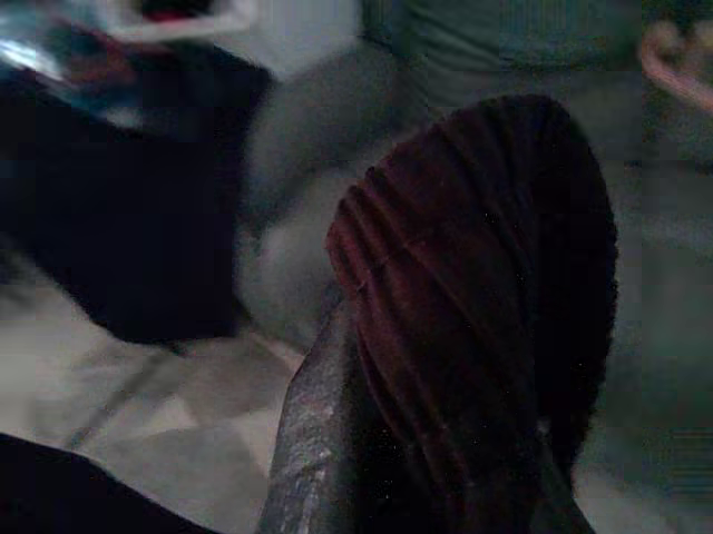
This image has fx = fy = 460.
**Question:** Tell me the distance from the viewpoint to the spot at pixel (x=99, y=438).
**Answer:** 86.1 cm

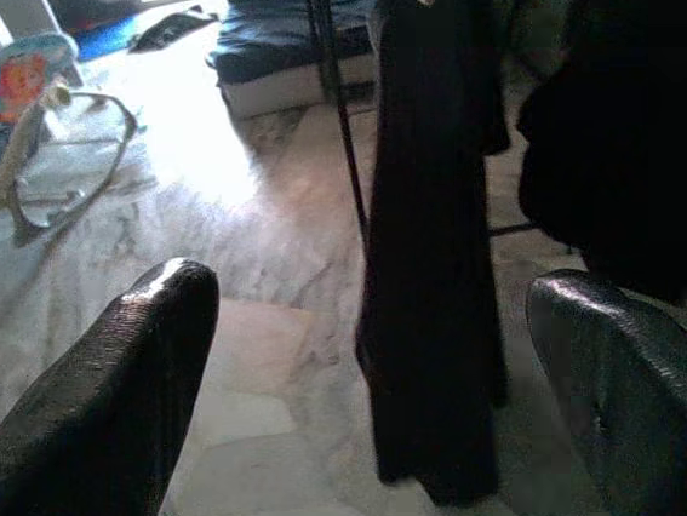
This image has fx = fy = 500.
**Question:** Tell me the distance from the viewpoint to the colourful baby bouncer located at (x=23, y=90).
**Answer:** 130.7 cm

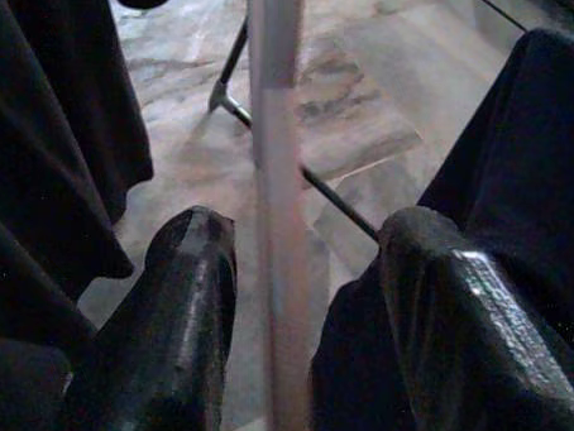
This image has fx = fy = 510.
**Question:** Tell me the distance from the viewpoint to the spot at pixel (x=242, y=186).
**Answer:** 81.9 cm

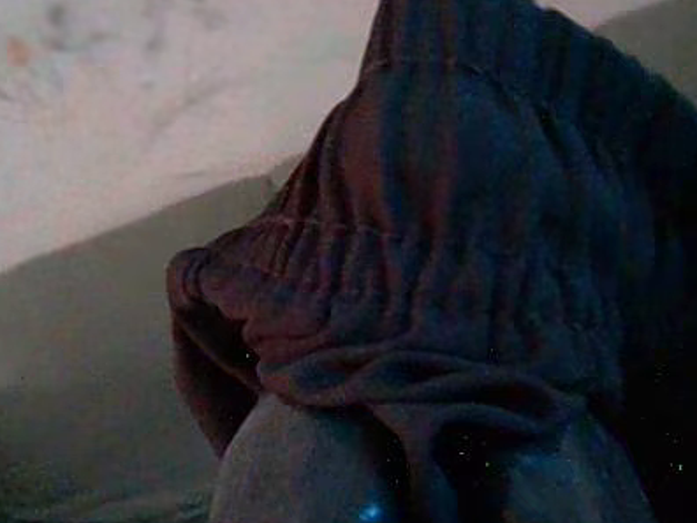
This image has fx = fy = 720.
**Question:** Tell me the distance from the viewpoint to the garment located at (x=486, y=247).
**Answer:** 7.6 cm

